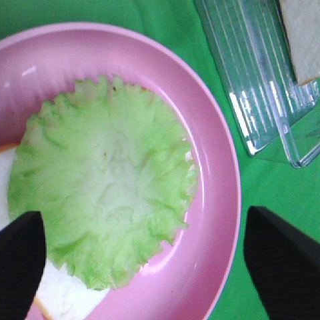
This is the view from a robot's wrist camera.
the lettuce near (101, 207) left-right relation to gripper ... Left.
fingertip advance needed to reach the lettuce near (101, 207) ... 58 millimetres.
